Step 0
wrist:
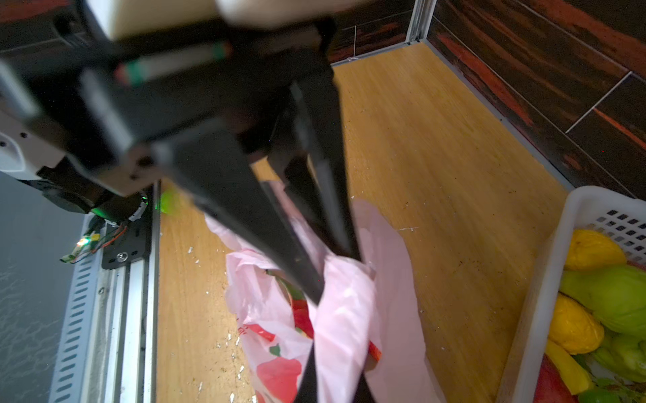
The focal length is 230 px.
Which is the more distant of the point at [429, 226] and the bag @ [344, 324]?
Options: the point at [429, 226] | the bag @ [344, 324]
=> the point at [429, 226]
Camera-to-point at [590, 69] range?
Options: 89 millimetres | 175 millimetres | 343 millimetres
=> 343 millimetres
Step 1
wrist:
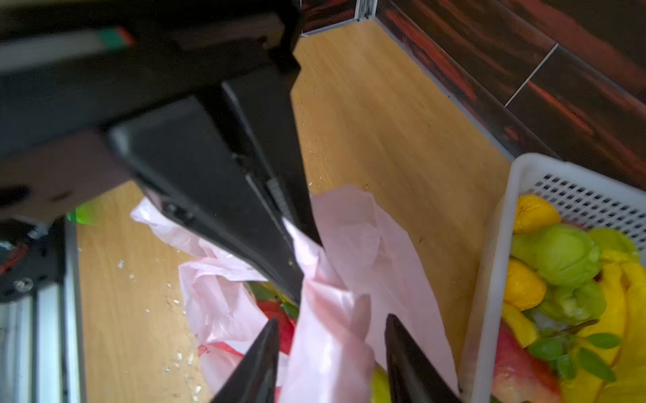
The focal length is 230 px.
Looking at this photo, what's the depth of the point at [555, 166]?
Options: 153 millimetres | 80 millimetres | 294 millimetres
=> 294 millimetres
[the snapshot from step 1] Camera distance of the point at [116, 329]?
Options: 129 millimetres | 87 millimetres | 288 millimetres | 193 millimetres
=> 288 millimetres
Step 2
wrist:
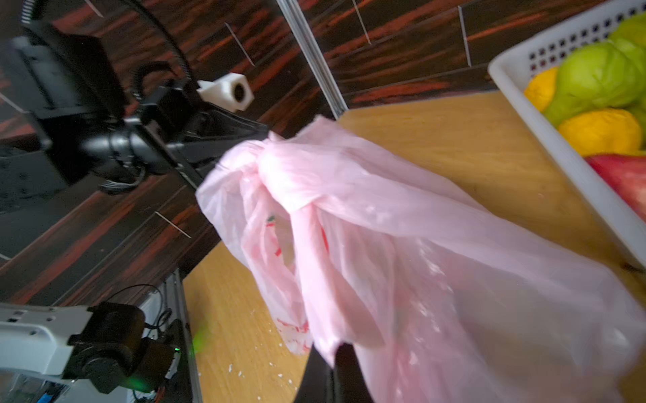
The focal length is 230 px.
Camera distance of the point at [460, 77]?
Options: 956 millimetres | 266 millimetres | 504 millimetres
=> 504 millimetres
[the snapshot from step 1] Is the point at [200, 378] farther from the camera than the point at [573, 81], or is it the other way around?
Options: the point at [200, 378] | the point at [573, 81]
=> the point at [573, 81]
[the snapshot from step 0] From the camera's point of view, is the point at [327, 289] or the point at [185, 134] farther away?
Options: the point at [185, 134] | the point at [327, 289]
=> the point at [327, 289]
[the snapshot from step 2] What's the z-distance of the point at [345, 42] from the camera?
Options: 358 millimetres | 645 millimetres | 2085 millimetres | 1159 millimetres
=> 645 millimetres
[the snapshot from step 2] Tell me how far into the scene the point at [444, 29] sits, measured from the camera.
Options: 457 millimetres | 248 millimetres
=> 457 millimetres
